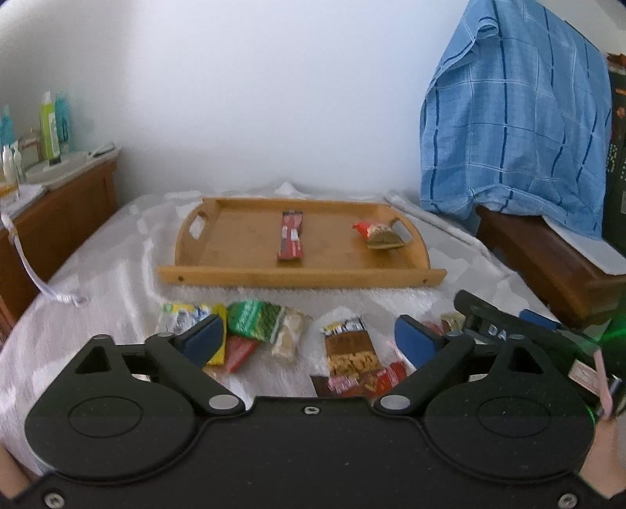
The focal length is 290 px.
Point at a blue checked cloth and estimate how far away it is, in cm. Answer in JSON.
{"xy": [517, 117], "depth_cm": 49.4}
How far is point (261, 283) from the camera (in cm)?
34.7
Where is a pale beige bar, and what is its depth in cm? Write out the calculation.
Location: (291, 332)
Opposite edges: (277, 331), (300, 340)
Span in the image = sqrt((300 - 277)^2 + (340 - 331)^2) = 25 px
Actual span: about 2.4 cm
Depth = focal length * actual span / span in the image = 290 * 2.4 / 25 = 27.8 cm
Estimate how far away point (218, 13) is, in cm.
50.8
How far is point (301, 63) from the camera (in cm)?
59.8
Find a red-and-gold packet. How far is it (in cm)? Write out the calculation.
Location: (378, 235)
Opposite edges: (358, 233), (403, 240)
Span in the image = sqrt((403 - 358)^2 + (240 - 233)^2) = 46 px
Actual span: about 7.2 cm
Depth = focal length * actual span / span in the image = 290 * 7.2 / 46 = 45.4 cm
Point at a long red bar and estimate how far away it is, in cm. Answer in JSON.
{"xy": [291, 240], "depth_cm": 42.2}
